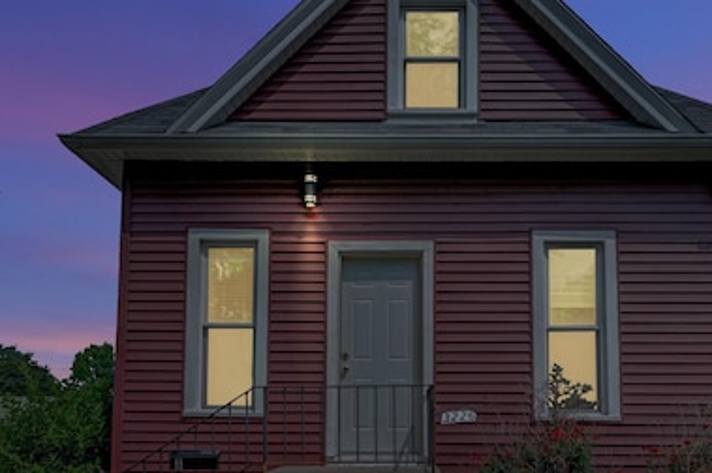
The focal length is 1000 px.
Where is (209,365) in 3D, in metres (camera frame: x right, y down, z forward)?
(-1.42, 1.25, 9.84)

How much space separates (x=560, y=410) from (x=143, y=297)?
4.16m

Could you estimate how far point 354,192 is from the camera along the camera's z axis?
9.90m

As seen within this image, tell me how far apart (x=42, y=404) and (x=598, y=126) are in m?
6.22

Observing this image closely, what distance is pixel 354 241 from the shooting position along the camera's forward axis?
9829 millimetres

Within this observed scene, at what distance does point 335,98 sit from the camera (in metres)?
10.3

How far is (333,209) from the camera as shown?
9889mm

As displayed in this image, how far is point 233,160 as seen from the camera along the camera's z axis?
32.3 ft

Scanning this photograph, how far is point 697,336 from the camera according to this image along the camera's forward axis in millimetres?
9546

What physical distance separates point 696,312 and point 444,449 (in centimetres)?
280

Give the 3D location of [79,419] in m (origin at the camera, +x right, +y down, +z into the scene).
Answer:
(-2.70, 1.79, 10.01)

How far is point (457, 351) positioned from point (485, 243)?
1.11 m

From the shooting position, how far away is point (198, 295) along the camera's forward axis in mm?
9845

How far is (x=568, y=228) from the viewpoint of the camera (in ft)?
32.0

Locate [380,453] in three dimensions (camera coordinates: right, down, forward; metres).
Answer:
(0.24, 2.11, 9.73)

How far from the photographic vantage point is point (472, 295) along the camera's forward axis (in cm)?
975

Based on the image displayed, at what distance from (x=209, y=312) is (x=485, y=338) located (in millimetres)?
2721

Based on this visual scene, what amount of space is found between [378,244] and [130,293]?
245 centimetres
